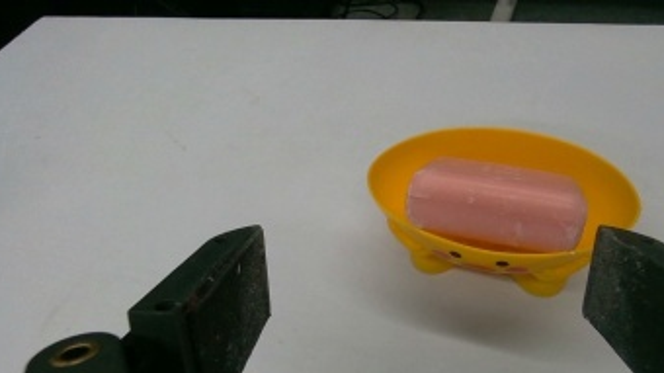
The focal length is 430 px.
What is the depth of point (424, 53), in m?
0.360
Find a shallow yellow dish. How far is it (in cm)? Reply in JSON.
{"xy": [520, 149], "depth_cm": 22.2}
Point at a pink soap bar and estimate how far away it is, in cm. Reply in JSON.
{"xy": [495, 206], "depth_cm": 17.9}
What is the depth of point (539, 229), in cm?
17.6
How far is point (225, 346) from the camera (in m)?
0.076
